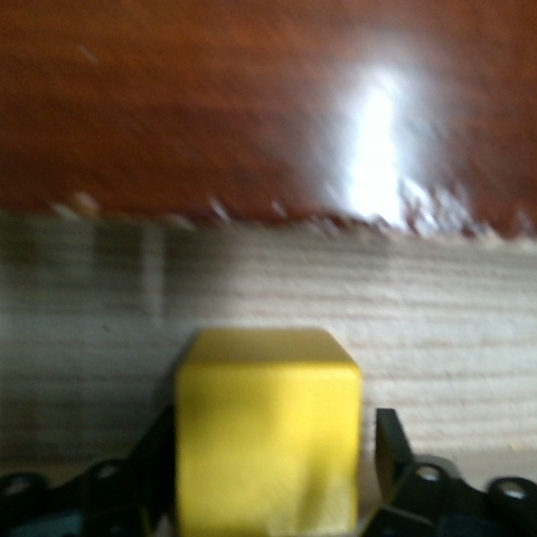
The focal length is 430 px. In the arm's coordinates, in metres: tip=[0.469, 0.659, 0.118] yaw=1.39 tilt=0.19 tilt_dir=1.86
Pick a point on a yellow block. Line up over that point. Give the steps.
Yellow block: pixel (269, 432)
Spot straight below the gripper: (284, 427)
Gap right in the image ≈ -0.009 m
Gap up in the image ≈ 0.017 m
Image right, in the arm's axes = (cos(yaw), sin(yaw)) = (cos(1.39), sin(1.39)) = (0.180, 0.984)
Image up, in the arm's axes = (-sin(yaw), cos(yaw)) = (-0.984, 0.180)
Move = gap right × image right + gap up × image up = -0.009 × (0.180, 0.984) + 0.017 × (-0.984, 0.180) = (-0.018, -0.006) m
Target = tip + move = (0.469, 0.659) + (-0.018, -0.006) = (0.451, 0.653) m
Distance to move = √((-0.018)² + (-0.006)²) = 0.019 m
Lined up to begin with (within 0.02 m)? 0.019 < 0.02, so yes
